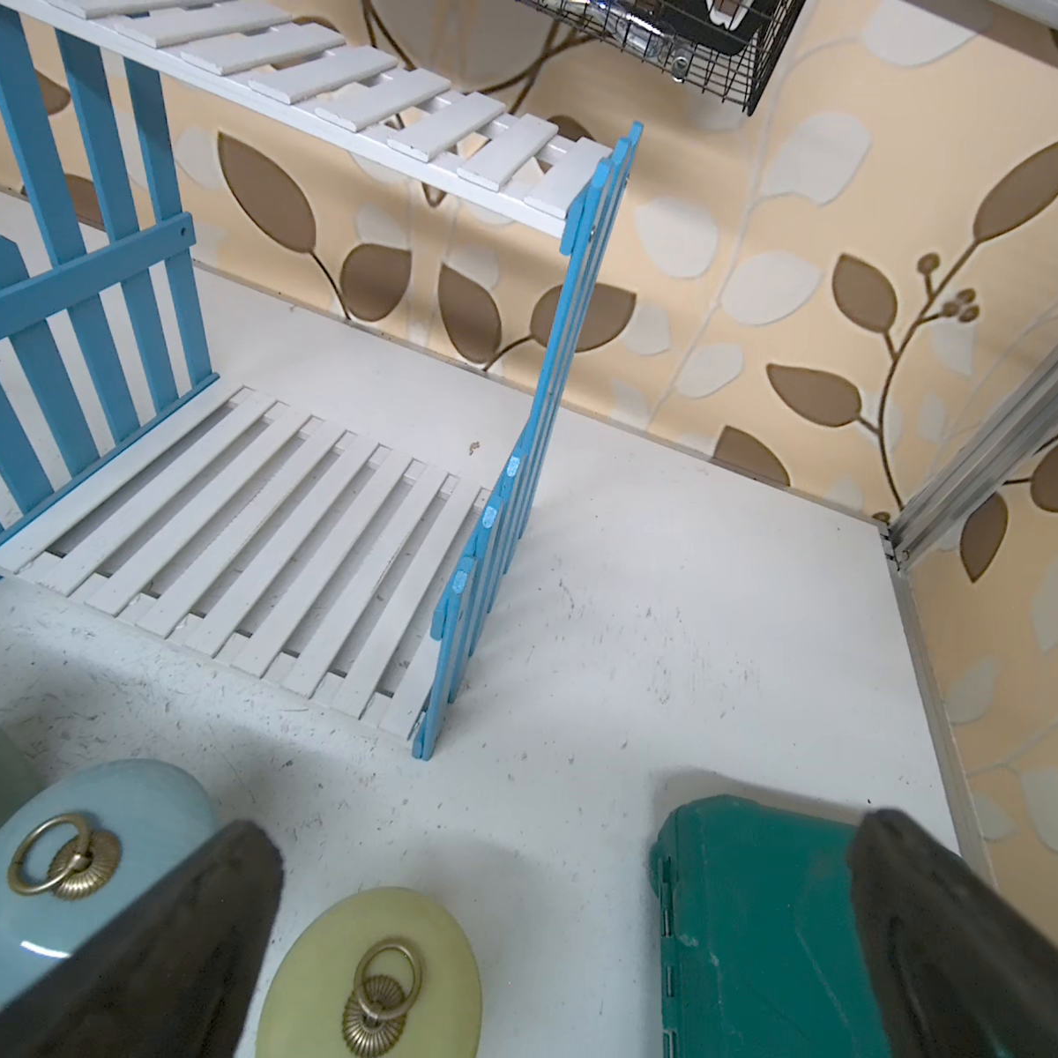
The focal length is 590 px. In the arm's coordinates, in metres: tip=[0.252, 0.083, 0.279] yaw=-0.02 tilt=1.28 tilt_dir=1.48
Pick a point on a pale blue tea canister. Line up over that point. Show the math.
Pale blue tea canister: pixel (121, 821)
Where the gripper would land: (435, 1035)
Error right in the picture ≈ -0.132 m
Error up in the picture ≈ 0.054 m
Picture right, in the arm's axes = (cos(yaw), sin(yaw)) = (cos(-0.02), sin(-0.02)) = (1.000, -0.020)
Picture up, in the arm's axes = (-sin(yaw), cos(yaw)) = (0.020, 1.000)
Move = error right * picture right + error up * picture up = -0.132 * (1.000, -0.020) + 0.054 * (0.020, 1.000) = (-0.131, 0.057) m
Target = tip + move = (0.252, 0.083) + (-0.131, 0.057) = (0.121, 0.140) m
Distance to move = sqrt((-0.131)^2 + 0.057^2) = 0.143 m
Lined up before moving (within 0.02 m)? 0.143 >= 0.02, so no
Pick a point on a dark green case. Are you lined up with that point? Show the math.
Dark green case: pixel (762, 960)
Where the gripper would land: (435, 1035)
Error right in the picture ≈ 0.159 m
Error up in the picture ≈ 0.038 m
Picture right, in the arm's axes = (cos(yaw), sin(yaw)) = (cos(-0.02), sin(-0.02)) = (1.000, -0.020)
Picture up, in the arm's axes = (-sin(yaw), cos(yaw)) = (0.020, 1.000)
Move = error right * picture right + error up * picture up = 0.159 * (1.000, -0.020) + 0.038 * (0.020, 1.000) = (0.160, 0.035) m
Target = tip + move = (0.252, 0.083) + (0.160, 0.035) = (0.412, 0.118) m
Distance to move = sqrt(0.160^2 + 0.035^2) = 0.164 m
Lined up (within 0.02 m)? 0.164 >= 0.02, so no
